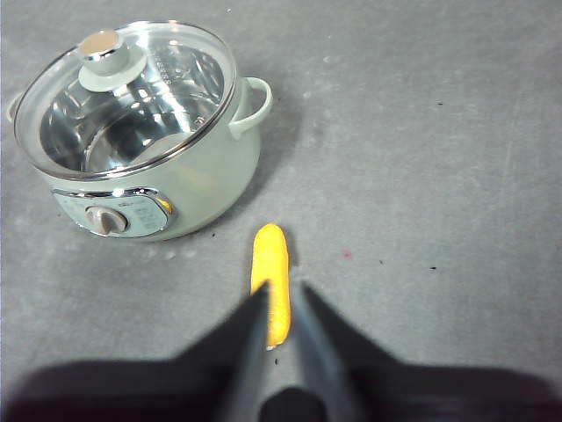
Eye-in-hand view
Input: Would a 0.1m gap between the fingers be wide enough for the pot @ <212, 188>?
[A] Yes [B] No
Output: B
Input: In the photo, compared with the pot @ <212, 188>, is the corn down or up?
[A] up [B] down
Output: B
